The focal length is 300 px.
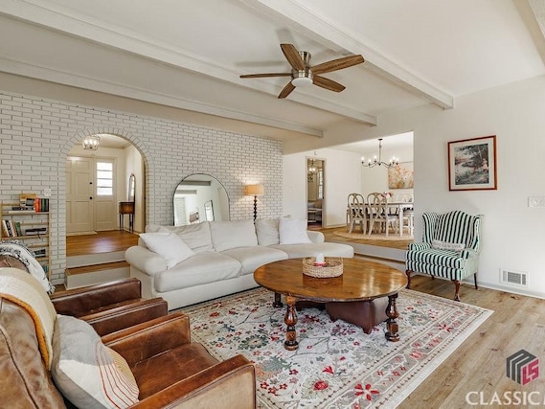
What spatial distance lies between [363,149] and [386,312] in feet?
24.4

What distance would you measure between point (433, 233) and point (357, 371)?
107 inches

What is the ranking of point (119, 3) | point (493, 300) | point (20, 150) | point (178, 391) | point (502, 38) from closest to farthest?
point (178, 391), point (119, 3), point (502, 38), point (493, 300), point (20, 150)

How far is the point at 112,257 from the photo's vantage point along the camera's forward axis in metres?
4.74

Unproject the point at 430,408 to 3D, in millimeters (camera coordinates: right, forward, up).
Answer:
(874, 1631, -1127)

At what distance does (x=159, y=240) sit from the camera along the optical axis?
3.29 m

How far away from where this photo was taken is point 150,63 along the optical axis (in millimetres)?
3139

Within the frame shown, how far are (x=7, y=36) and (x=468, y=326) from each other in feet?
15.6

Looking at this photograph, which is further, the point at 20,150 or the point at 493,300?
the point at 20,150

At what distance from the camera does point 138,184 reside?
23.5ft

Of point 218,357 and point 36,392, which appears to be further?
point 218,357

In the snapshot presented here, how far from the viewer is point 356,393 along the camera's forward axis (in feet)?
5.77

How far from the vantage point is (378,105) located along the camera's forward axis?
4.47 meters

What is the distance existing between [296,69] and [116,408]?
8.78 ft

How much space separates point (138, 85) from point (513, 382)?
14.8ft

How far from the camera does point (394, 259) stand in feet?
16.7

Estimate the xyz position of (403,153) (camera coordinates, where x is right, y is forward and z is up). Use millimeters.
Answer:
(3897, 8766, 1508)

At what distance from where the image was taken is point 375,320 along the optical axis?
97.4 inches

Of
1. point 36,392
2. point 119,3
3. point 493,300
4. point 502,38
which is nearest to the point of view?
point 36,392

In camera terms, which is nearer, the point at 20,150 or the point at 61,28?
the point at 61,28

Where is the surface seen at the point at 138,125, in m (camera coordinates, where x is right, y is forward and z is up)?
(-2.20, 4.93, 1.29)

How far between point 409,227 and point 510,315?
191 inches

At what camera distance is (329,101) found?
14.0ft
